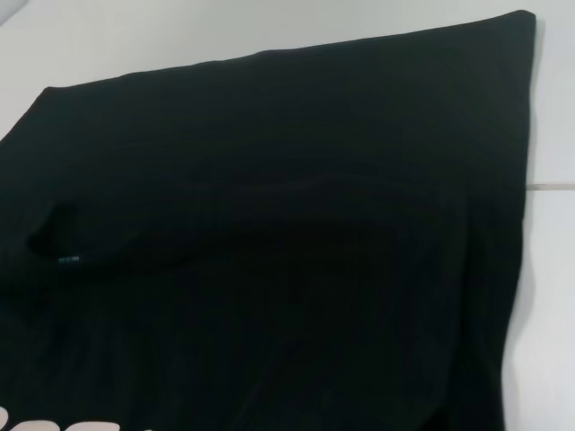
The depth at the surface at (444, 39) is 450 mm.
Going straight from the surface at (501, 202) to the surface at (259, 361) covers 164 mm.
The vector from the surface at (330, 65) to the surface at (444, 39) has a length of 97 mm.
The surface at (72, 416) appears at a camera distance of 305 mm.
Between the surface at (72, 416) and the surface at (396, 74), the distance is 332 mm.
The range from the camera to the surface at (259, 361) is 292 mm.
From the camera's viewpoint, the closer of the surface at (327, 396) and the surface at (330, 65) is the surface at (327, 396).
